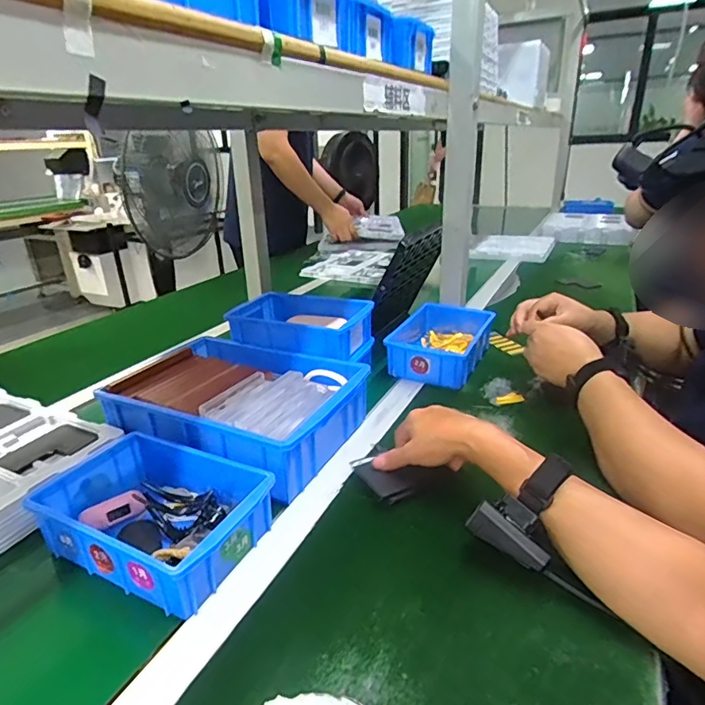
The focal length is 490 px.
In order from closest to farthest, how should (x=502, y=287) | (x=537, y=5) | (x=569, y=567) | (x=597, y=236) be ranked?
(x=569, y=567) → (x=502, y=287) → (x=537, y=5) → (x=597, y=236)

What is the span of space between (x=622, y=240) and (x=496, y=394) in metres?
1.88

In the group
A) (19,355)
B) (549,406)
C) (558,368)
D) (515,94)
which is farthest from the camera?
(515,94)

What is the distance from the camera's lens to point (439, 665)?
36.1 cm

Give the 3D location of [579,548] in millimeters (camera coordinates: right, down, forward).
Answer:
(186, 160, 400)

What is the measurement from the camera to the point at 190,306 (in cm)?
109.7

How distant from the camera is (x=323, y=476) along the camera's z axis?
565 millimetres

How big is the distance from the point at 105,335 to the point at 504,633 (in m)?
0.96

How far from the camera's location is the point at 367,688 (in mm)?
347

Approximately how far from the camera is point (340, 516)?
0.52m

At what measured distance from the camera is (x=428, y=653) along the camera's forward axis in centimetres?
37.0

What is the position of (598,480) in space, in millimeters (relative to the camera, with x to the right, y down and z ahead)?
(270, 141, 538)

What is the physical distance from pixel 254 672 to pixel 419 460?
0.24m

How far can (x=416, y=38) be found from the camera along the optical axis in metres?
0.65

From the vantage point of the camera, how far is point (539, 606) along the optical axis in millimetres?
404

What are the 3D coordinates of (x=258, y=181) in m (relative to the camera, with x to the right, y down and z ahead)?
(-0.199, -0.362, 1.037)

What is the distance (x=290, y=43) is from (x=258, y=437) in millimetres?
354

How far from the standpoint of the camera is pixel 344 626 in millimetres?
395

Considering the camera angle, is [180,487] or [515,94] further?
[515,94]

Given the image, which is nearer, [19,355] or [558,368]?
[558,368]

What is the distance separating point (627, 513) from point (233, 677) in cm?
33.3

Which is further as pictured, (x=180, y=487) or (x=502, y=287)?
(x=502, y=287)

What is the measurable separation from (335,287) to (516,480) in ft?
3.41
